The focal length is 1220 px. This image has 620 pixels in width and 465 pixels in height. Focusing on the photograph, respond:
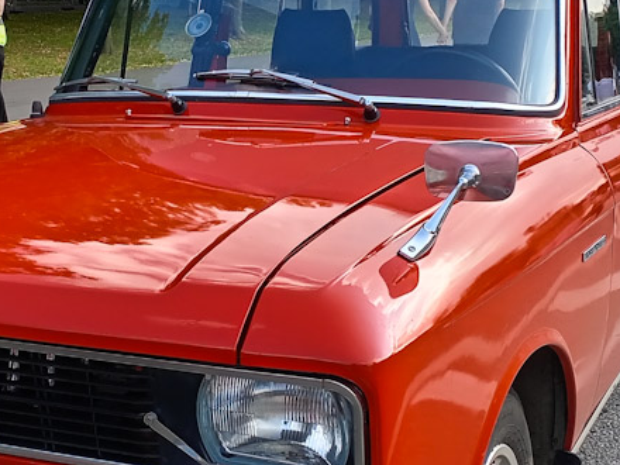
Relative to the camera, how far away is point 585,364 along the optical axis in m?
3.26

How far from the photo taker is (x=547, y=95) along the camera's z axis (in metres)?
3.39

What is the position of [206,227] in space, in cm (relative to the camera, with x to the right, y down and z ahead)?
(-21, -1, 245)

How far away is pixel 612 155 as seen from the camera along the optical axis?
11.7ft

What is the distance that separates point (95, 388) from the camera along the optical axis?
2.26 metres

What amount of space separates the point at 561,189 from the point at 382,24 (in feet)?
2.70

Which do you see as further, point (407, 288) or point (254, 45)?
point (254, 45)

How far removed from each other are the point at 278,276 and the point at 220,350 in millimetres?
172

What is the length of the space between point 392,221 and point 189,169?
668mm

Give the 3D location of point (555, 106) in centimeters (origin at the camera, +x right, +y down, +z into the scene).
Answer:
(66, -34, 337)

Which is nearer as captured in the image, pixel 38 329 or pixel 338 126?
pixel 38 329

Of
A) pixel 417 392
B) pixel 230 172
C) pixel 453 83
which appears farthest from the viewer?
pixel 453 83

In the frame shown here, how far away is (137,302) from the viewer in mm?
2176

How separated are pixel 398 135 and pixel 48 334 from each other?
4.30 feet

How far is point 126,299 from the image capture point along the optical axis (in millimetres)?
2182

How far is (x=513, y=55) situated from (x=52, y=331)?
1.74m

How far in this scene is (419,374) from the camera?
86.1 inches

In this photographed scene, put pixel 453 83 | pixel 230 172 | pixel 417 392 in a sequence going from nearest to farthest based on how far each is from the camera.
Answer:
pixel 417 392, pixel 230 172, pixel 453 83

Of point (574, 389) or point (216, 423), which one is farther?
point (574, 389)

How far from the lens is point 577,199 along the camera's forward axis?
122 inches

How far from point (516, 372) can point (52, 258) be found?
102 cm

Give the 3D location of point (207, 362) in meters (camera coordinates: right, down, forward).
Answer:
(-0.18, 0.23, 2.11)

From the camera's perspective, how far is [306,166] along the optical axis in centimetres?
290
